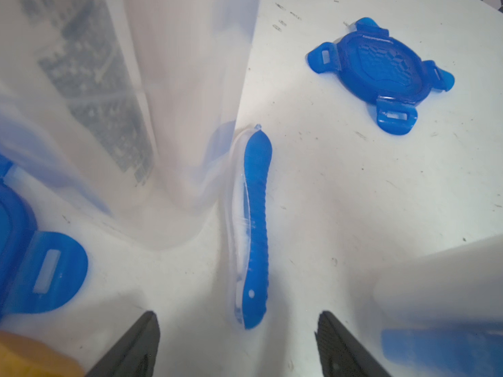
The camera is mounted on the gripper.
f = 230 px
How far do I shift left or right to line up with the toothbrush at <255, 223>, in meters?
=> right 0.015 m
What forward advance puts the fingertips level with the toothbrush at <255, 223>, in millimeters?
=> roughly 39 mm
